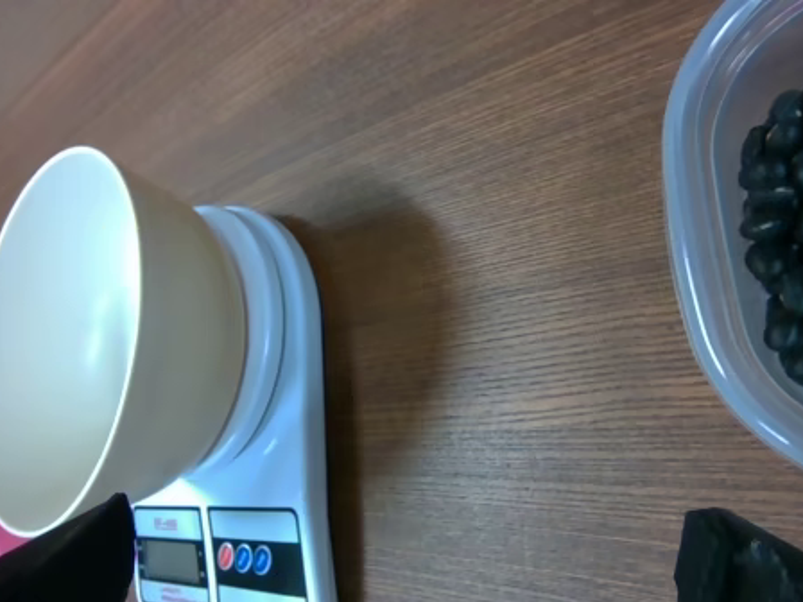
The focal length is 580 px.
> To be placed on the white scale at column 232, row 527, does the bowl at column 766, row 43 have to go down or up in the frame?
down
> As the image shows it, is the bowl at column 766, row 43 left or right of the white scale at column 232, row 527?
right
> The bowl at column 766, row 43 is the goal; which way does the white scale at column 232, row 527 move relative to the camera: farther or closer?
closer
